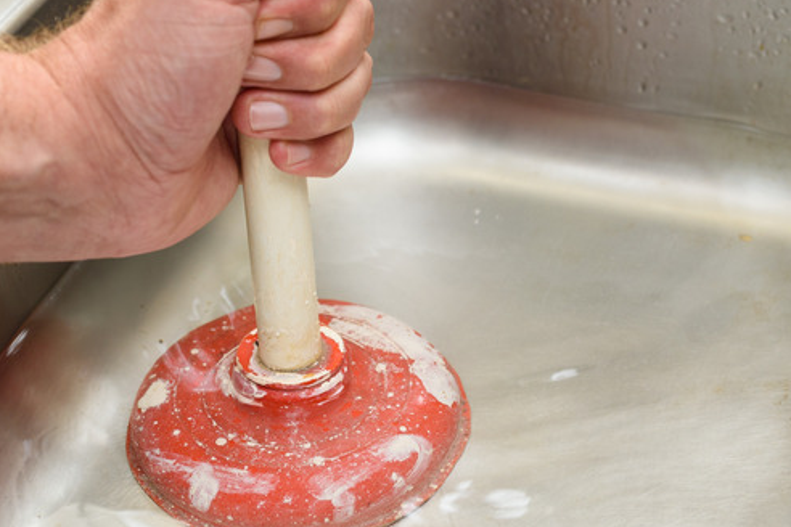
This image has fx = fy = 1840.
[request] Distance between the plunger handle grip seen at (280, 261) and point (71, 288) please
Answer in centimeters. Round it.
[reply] 15cm
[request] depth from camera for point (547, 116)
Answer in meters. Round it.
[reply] 0.88m
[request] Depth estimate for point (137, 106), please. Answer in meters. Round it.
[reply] 0.62m
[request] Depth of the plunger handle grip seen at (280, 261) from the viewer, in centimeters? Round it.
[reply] 67cm
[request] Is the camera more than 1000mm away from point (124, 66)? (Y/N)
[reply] N
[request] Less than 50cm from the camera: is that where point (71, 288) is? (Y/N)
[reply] N
